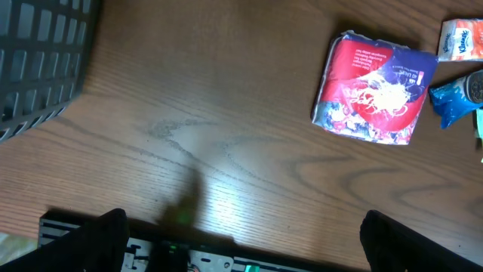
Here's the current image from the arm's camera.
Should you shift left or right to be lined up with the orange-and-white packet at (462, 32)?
Right.
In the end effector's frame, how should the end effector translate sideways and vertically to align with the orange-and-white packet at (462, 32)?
Right 28.8 cm and up 5.4 cm.
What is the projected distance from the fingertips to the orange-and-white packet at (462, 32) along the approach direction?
27.7 cm.
